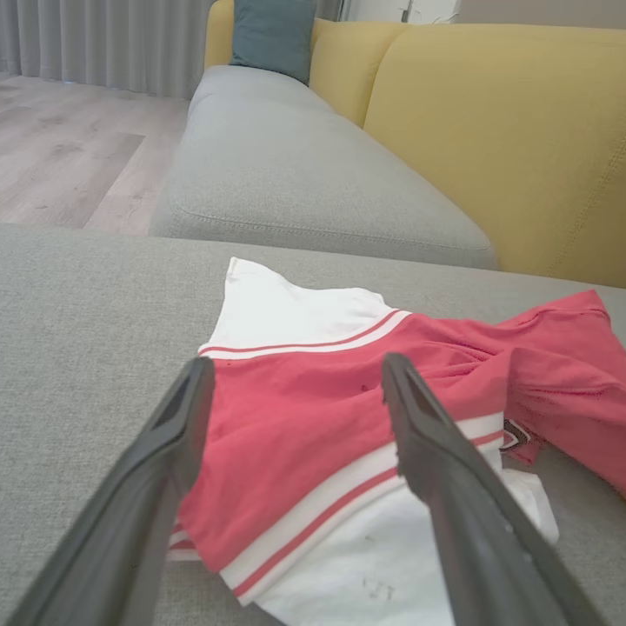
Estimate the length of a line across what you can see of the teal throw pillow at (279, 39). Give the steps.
Actual size ≈ 42.9 cm
Edges: (233, 36), (309, 42)
Size in the image = √((309 − 233)² + (42 − 36)²) = 76 px
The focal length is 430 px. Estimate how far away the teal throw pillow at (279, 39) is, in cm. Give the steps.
Distance from the camera = focal length × actual size / size in the image = 430 × 42.9 / 76 = 242.7 cm
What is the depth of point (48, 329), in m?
0.270
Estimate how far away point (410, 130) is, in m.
1.137
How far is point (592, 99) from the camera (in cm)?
59.5
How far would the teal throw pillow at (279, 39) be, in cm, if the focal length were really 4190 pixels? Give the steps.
Distance from the camera = focal length × actual size / size in the image = 4190 × 42.9 / 76 = 2365.1 cm
